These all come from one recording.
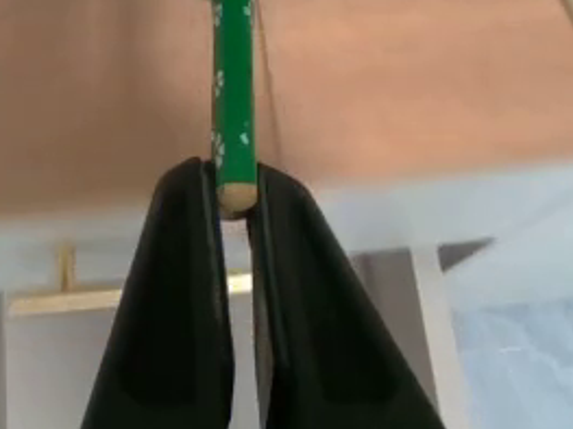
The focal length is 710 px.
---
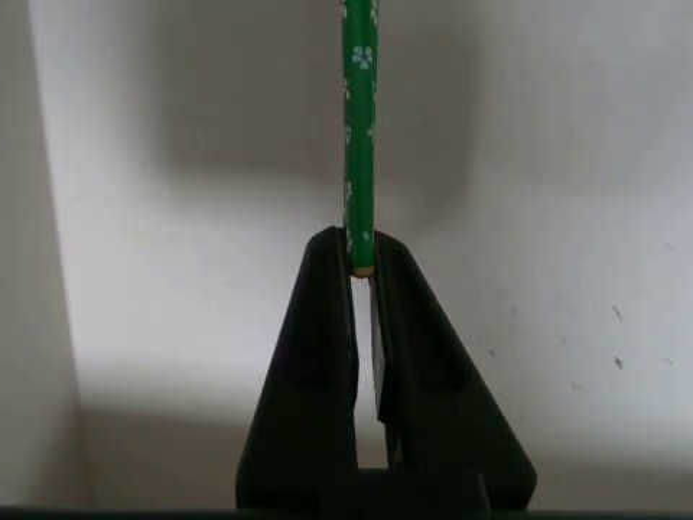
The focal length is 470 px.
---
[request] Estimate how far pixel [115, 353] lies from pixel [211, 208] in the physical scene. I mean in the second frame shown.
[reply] 2.7 inches
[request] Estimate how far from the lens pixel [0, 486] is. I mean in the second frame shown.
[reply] 5.5 inches
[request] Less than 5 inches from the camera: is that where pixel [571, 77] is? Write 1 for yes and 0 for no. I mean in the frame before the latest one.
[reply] 0
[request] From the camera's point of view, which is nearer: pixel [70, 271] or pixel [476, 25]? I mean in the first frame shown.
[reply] Pixel [476, 25]
